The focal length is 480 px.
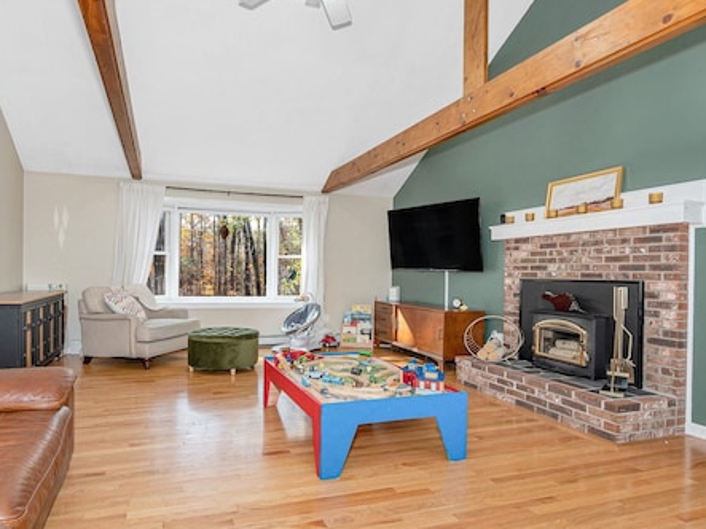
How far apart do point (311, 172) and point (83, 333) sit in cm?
327

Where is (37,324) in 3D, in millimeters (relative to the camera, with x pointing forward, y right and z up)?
(3991, -2762, -522)

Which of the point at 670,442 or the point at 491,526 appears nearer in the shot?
the point at 491,526

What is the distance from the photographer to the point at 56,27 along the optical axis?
12.4 ft

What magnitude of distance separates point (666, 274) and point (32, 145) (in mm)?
5915

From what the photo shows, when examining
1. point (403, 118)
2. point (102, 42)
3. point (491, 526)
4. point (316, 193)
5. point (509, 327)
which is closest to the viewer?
point (491, 526)

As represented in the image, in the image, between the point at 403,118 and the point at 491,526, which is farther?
the point at 403,118

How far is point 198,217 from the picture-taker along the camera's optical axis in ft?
20.4

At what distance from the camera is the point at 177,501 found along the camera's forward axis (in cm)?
207

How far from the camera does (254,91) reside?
490cm

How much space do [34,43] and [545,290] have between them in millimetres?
4791

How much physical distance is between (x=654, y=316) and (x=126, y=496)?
3.40 m

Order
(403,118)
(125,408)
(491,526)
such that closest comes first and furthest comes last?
(491,526) → (125,408) → (403,118)

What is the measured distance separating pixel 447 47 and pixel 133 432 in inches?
173

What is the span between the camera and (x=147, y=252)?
5.63m

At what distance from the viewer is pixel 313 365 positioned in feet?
10.8

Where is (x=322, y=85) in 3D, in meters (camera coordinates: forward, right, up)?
(5.01, -0.33, 1.86)

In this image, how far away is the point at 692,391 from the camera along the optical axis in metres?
3.28

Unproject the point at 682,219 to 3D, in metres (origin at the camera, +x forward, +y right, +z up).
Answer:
(3.18, 2.04, 0.28)

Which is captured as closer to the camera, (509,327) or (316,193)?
(509,327)

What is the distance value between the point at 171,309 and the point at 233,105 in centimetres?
237

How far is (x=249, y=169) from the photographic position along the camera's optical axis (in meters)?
5.97

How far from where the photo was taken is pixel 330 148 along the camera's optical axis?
585cm
